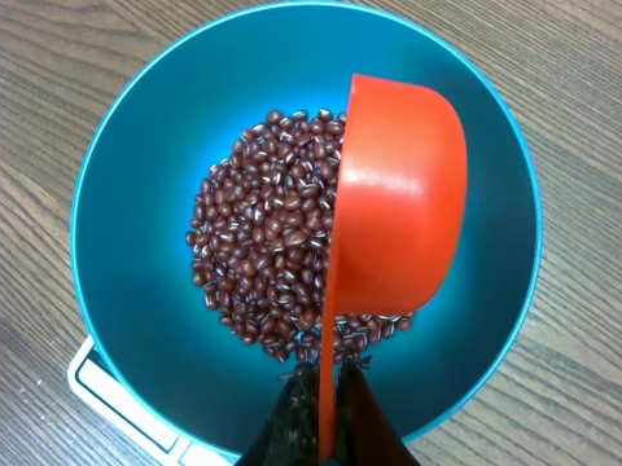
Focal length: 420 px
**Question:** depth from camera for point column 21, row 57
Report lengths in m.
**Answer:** Looks like 0.288 metres.

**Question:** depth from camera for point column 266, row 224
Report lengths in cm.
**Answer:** I'd estimate 19.1 centimetres.

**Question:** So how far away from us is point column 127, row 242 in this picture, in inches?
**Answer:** The depth is 7.0 inches.

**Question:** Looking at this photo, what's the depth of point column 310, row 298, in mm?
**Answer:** It's 189 millimetres away.

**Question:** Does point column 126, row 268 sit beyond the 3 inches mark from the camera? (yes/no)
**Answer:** Yes

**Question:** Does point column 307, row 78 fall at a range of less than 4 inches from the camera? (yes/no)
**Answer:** No

